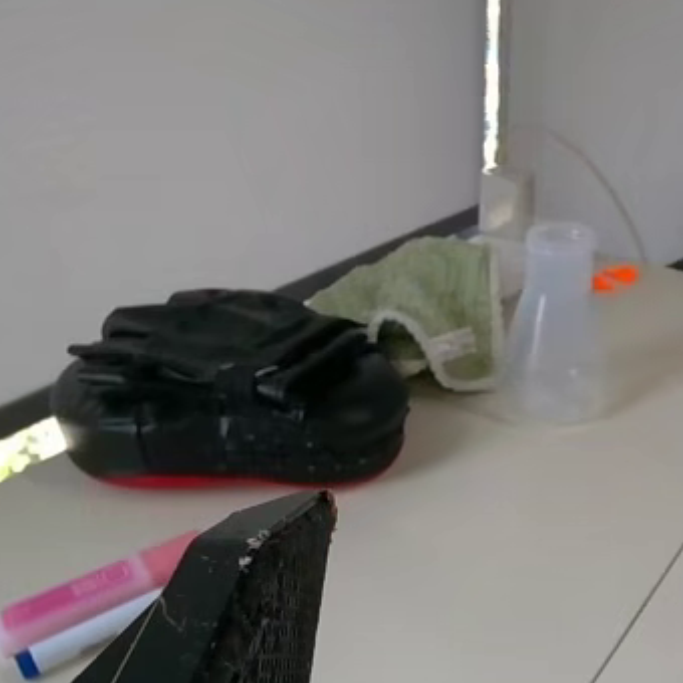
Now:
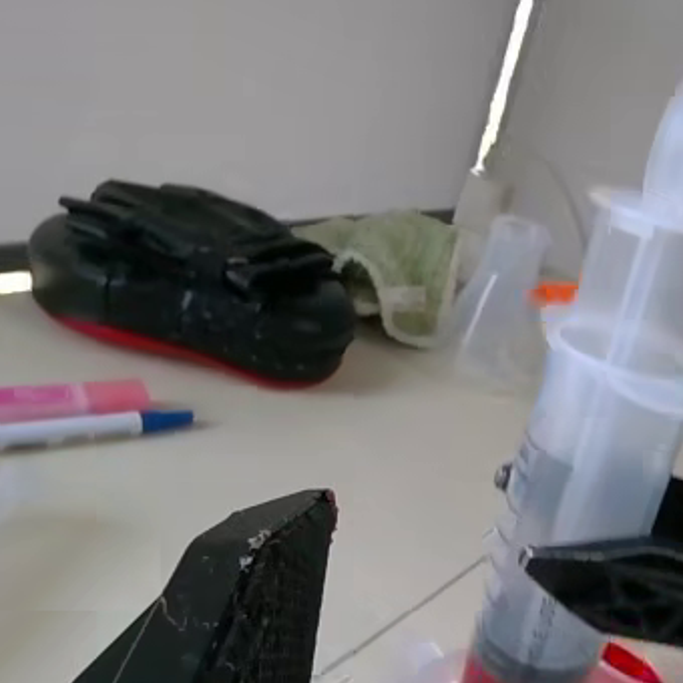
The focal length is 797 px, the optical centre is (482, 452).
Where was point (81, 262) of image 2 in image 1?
[106, 415]
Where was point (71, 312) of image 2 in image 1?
[110, 469]
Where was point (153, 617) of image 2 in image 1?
on the gripper
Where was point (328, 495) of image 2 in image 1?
on the gripper
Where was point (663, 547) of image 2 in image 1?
out of view
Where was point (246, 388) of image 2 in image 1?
hidden
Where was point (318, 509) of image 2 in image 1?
on the gripper
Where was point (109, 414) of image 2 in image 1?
hidden
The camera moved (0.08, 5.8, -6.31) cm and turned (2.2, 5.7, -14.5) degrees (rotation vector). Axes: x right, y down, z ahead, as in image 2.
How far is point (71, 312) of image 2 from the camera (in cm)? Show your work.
Same point in image 1: (110, 469)
Lens distortion: small
Corrected for the turn = (110, 469) rotated by (-2.2, -5.7, 14.5) degrees = (14, 392)
Shift in y = 392 − 312 = 80 px
Pixels from centre = 392 − 452 = -60 px
Depth = (focal length × move down − pixels from centre × move ahead) ÷ shift = (797 × 5.8 − (-60) × (-6.31)) ÷ 80 = (4622.6 − 378.6) ÷ 80 = 4244 ÷ 80 = 53.0 cm
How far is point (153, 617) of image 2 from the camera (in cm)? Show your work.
Same point in image 1: it moves with the camera, so can't triangulate
Depth by eye ≈ 6.8 cm
